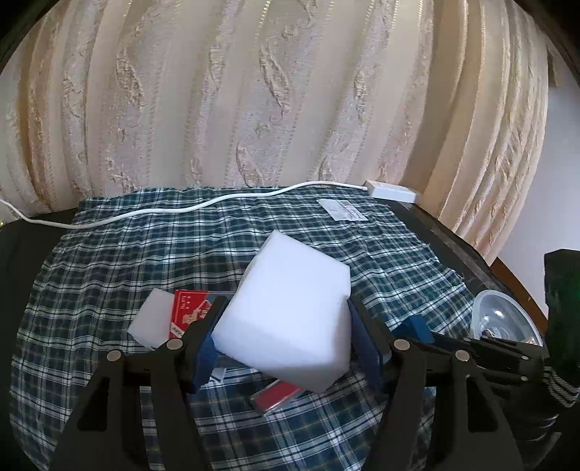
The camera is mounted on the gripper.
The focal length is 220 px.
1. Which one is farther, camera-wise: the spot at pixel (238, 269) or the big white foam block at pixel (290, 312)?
spot at pixel (238, 269)
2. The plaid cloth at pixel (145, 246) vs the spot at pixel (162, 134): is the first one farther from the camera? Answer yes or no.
No.
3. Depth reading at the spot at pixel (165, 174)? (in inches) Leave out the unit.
13.7
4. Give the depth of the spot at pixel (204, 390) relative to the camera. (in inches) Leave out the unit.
5.5
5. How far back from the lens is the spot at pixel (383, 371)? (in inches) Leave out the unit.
2.5
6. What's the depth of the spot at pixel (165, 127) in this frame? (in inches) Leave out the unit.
11.2
